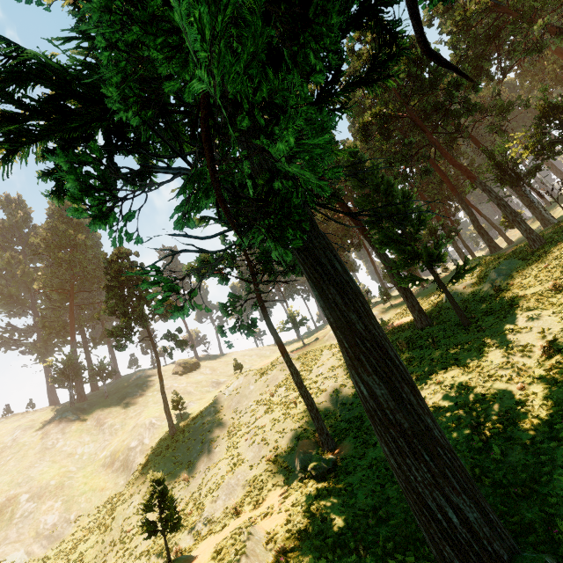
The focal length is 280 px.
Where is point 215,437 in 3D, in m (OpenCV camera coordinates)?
(-6.41, 15.07, 27.17)

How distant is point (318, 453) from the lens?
1672 cm

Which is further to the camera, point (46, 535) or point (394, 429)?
point (46, 535)

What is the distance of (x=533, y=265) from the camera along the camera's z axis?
20422 millimetres

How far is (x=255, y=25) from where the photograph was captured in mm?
2199

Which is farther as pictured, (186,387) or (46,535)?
(186,387)

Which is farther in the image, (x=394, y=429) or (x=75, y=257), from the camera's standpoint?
(x=75, y=257)

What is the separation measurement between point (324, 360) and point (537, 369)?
17.8 m

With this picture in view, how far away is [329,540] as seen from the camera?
10328 mm

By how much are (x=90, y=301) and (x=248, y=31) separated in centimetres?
8711

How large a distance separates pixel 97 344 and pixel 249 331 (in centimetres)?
5988

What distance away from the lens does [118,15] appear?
3.82 m

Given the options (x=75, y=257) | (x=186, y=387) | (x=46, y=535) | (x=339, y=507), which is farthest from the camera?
(x=75, y=257)

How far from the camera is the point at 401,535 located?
9711 mm

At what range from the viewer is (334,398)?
72.2 feet

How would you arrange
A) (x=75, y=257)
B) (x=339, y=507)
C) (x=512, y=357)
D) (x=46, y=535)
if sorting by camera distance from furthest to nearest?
(x=75, y=257)
(x=46, y=535)
(x=512, y=357)
(x=339, y=507)

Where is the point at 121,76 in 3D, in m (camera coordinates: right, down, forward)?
(-2.32, -2.98, 4.08)

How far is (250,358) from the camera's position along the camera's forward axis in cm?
6550

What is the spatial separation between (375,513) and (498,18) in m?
48.4

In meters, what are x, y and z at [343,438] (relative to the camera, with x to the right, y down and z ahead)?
(3.76, 9.52, 17.06)

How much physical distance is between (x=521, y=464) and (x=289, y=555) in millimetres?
8885

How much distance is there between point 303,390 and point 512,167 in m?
37.5

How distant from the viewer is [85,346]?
63938 millimetres
